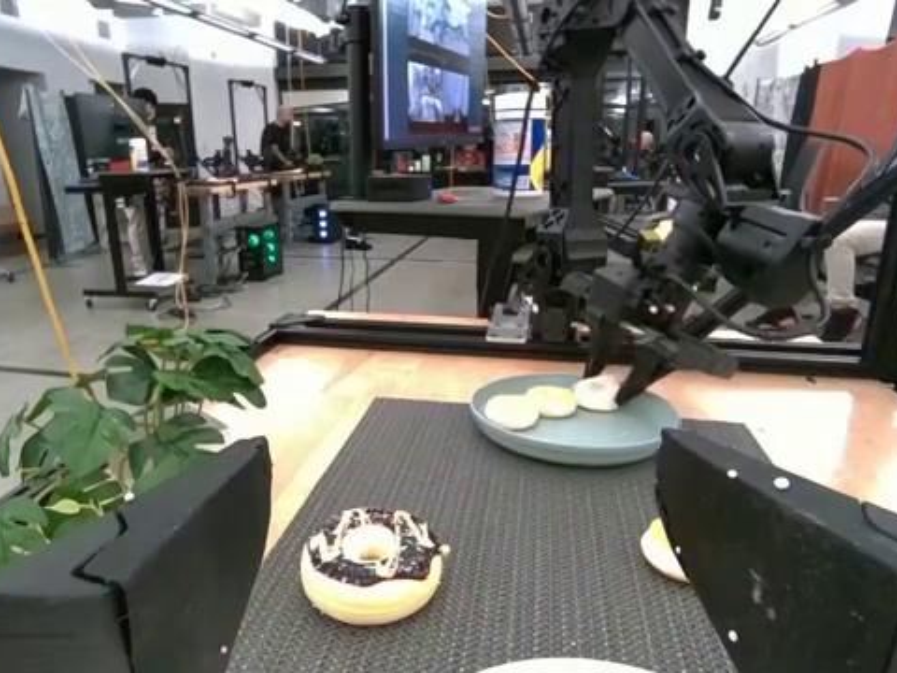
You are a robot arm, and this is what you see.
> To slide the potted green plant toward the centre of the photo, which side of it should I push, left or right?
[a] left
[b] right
[a] left
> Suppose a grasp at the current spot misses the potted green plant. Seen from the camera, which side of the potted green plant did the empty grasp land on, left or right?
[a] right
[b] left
[a] right
